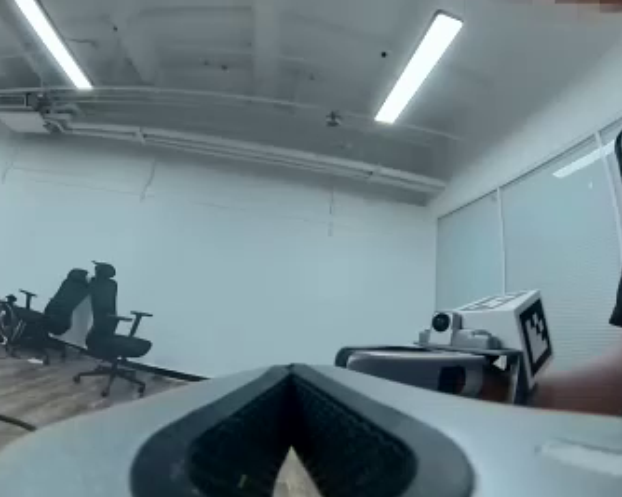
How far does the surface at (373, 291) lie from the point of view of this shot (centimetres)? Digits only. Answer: 350.0
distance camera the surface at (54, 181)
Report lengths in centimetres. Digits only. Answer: 296.5
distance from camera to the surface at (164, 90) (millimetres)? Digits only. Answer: 2422
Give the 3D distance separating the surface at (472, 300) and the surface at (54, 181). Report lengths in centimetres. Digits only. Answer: 543.8
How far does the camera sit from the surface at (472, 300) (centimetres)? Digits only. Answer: 275.2
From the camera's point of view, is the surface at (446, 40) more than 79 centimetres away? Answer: Yep
